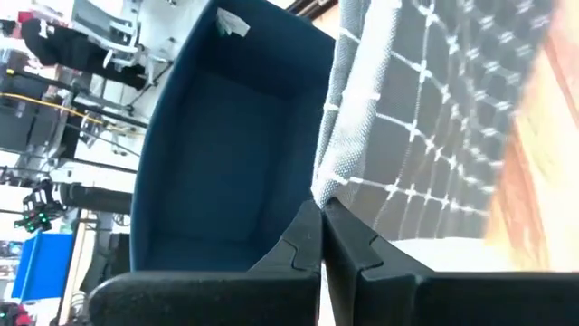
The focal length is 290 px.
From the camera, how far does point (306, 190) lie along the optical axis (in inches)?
22.12

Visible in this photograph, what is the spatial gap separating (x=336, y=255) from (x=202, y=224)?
56.6 centimetres

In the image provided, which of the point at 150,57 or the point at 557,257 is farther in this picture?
the point at 150,57

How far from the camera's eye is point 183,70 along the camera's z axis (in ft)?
1.660

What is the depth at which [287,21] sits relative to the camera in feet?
1.590

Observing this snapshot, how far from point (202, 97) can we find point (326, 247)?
22.81 inches

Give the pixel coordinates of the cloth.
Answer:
(380, 136)

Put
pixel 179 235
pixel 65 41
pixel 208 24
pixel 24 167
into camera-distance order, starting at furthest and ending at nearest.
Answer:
1. pixel 65 41
2. pixel 24 167
3. pixel 179 235
4. pixel 208 24

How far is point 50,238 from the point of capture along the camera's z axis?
1.565 meters

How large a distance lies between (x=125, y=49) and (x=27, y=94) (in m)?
1.425

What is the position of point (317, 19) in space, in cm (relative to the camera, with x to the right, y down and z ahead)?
(5.8, -32.6, 64.9)

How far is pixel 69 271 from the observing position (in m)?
1.579

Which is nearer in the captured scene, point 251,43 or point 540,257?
point 540,257

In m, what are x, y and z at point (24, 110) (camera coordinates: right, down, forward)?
(-1.770, -0.371, 1.921)

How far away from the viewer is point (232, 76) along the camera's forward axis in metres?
0.621

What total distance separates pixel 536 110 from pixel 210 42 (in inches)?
19.65

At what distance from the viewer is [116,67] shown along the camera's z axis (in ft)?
10.611

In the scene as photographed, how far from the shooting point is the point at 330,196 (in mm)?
106
